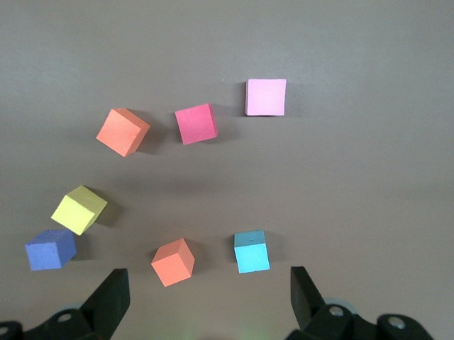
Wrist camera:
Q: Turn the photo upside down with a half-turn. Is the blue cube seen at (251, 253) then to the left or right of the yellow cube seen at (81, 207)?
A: Left.
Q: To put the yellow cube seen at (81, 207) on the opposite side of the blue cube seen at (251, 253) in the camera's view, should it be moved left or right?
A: Right.
